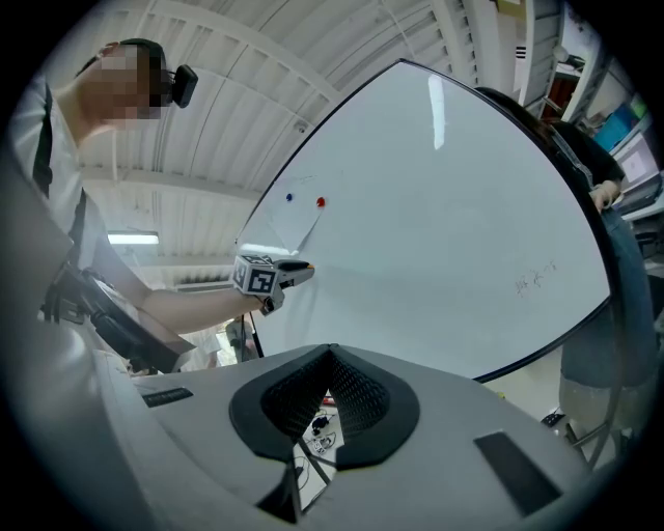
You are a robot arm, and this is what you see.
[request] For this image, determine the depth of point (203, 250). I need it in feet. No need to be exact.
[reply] It's about 8 ft away.
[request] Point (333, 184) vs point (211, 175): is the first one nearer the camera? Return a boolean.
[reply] true
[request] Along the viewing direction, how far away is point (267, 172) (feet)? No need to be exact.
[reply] Its depth is about 6 ft.
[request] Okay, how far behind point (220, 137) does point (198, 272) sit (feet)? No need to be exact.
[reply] Roughly 6 ft.
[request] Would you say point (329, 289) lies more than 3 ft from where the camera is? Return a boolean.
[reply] false
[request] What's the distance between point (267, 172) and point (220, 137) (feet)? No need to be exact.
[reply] Straight line: 2 ft.
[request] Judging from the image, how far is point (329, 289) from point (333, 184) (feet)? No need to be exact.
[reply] Just about 1 ft.
